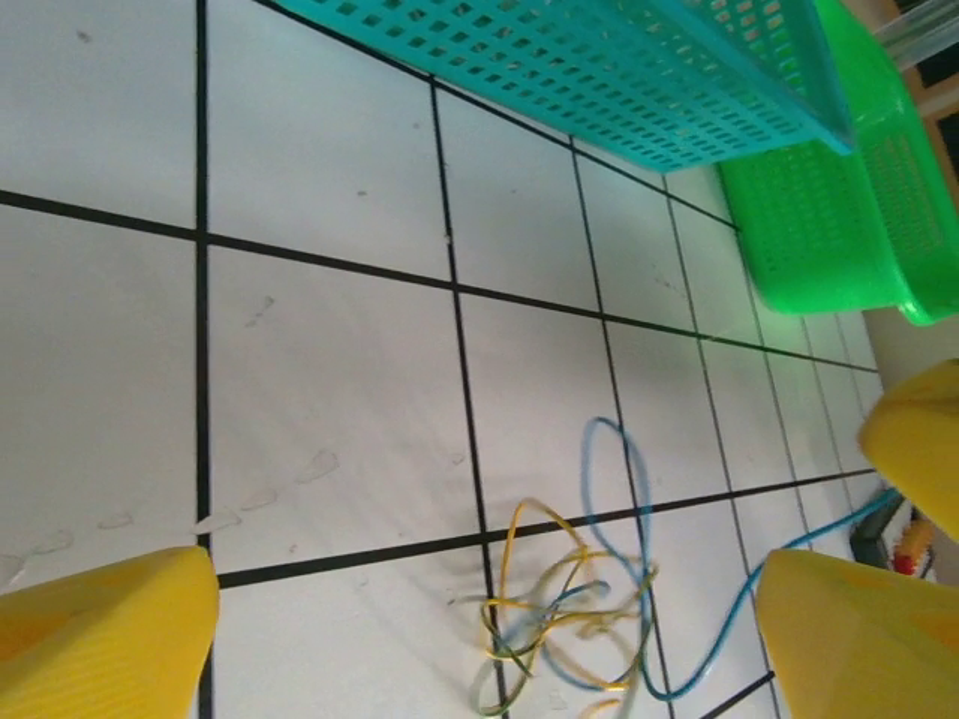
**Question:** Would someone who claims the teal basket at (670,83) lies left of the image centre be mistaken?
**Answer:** yes

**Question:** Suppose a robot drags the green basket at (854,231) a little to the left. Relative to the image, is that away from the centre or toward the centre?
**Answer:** toward the centre

